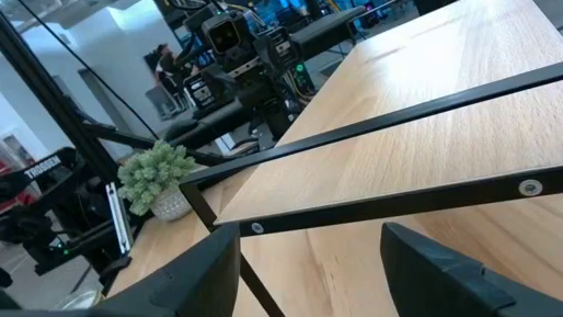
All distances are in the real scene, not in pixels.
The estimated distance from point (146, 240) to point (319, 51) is 72.3 centimeters.
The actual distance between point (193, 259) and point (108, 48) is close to 522.5 centimeters.
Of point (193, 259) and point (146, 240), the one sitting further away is point (146, 240).
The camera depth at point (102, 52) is 459.6 centimeters.
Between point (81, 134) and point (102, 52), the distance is 453.1 centimeters.
